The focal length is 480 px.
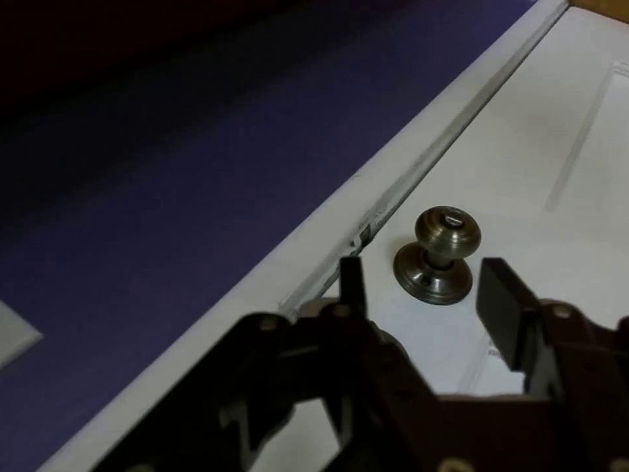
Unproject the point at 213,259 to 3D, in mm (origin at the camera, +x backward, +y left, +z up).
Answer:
(-395, 82, -19)

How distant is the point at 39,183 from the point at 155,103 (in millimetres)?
159

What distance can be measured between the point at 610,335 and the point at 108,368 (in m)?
0.294

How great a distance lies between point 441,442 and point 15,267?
37.9 centimetres

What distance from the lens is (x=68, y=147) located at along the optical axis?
46.7 centimetres

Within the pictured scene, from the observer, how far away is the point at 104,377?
12.35 inches

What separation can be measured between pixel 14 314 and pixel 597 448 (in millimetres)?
360

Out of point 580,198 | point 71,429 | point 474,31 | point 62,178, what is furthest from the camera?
point 474,31

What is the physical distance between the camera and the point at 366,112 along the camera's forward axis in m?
0.575

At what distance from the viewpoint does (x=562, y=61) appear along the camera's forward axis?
776mm

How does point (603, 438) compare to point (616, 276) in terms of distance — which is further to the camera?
point (616, 276)

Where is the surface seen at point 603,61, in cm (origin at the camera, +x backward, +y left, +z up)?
(-79.9, -49.0, 29.6)

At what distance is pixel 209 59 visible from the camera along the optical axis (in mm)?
617

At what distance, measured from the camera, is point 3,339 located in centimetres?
31.8

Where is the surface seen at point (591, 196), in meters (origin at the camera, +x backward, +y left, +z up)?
(-0.526, -0.309, 0.044)

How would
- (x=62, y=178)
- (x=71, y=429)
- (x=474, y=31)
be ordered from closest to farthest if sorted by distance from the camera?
(x=71, y=429) < (x=62, y=178) < (x=474, y=31)

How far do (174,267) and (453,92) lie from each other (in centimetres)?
42.1

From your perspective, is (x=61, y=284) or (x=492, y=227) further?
(x=492, y=227)

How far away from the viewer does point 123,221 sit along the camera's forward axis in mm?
412

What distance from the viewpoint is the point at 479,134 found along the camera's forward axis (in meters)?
0.583

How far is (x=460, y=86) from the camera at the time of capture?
624 millimetres

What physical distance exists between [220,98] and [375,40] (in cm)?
28.4

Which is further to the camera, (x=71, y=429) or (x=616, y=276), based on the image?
(x=616, y=276)
